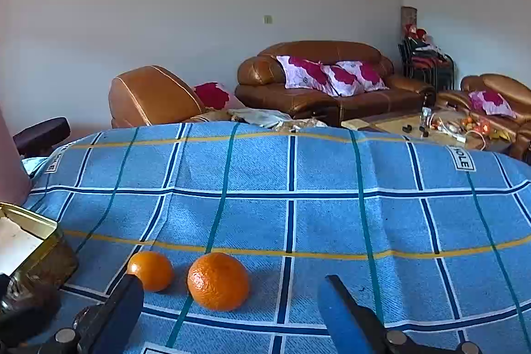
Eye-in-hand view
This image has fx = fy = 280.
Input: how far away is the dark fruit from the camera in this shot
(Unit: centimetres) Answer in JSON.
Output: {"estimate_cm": 12.7}
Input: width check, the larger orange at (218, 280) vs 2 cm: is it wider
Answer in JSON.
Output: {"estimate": true}
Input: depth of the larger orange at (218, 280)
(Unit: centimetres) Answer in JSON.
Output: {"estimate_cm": 19.8}
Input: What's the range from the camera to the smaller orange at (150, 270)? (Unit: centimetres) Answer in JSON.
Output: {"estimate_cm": 22.1}
